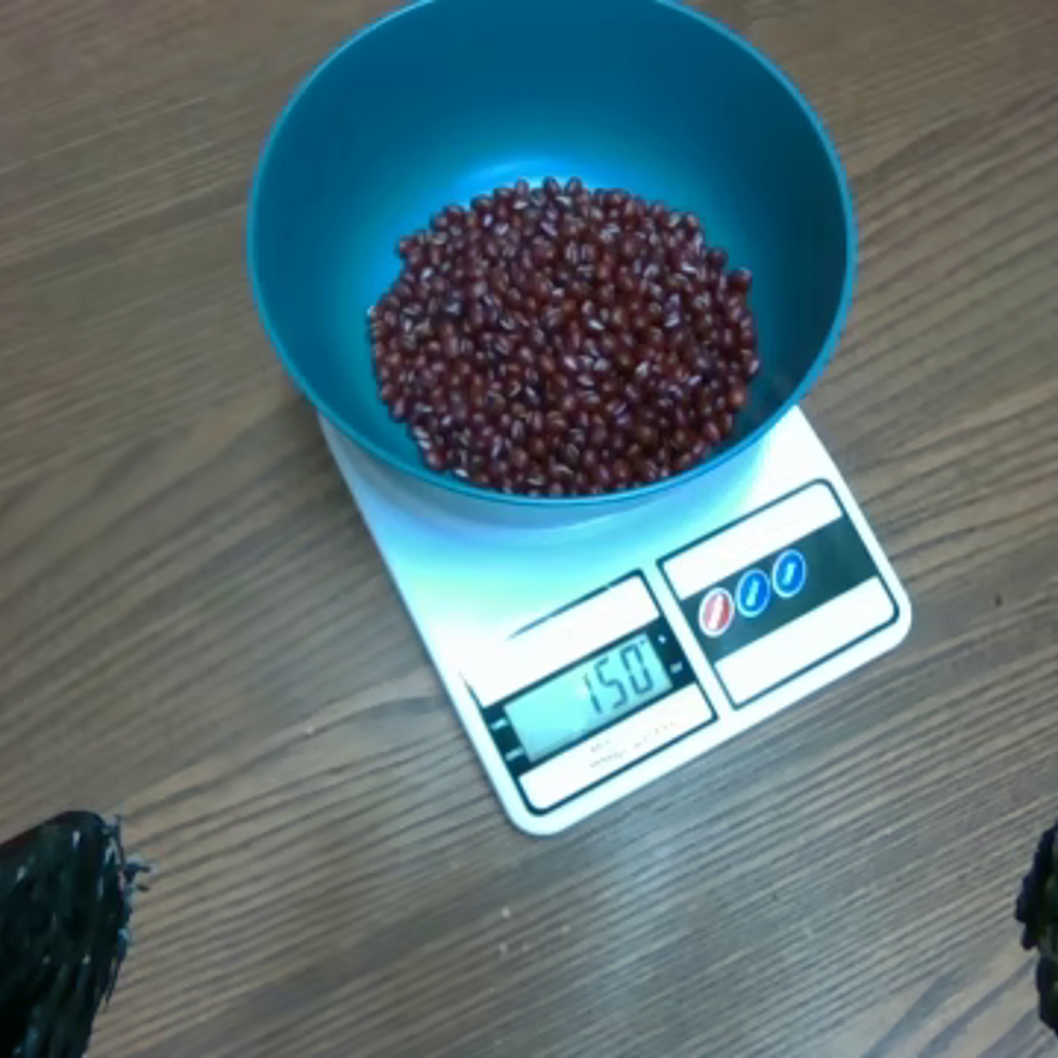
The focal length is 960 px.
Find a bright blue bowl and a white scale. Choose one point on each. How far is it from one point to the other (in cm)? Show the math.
Bright blue bowl: at (486, 92), depth ≈ 31.4 cm
White scale: at (630, 630), depth ≈ 31.8 cm
Gap in the image plane ≈ 18.4 cm
Depth gap = 31.8 − 31.4 = 0.4 cm
Straight-line distance = √(gap in the image plane² + depth gap²) = √(18.4² + 0.4²) = 18.4 cm
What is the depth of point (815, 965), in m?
0.31
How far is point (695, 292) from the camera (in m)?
0.31
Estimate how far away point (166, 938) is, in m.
0.30
